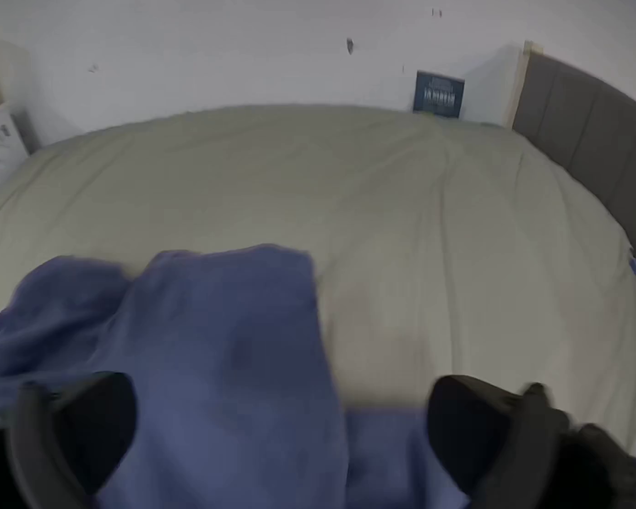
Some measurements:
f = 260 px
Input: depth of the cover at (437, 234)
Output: 0.30 m
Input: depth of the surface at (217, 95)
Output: 0.74 m
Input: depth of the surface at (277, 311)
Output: 0.21 m
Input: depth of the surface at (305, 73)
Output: 0.70 m
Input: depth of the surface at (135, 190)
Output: 0.36 m
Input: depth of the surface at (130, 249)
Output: 0.27 m
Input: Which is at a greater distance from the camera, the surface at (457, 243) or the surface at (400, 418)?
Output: the surface at (457, 243)
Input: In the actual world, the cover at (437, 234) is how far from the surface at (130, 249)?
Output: 0.38 m
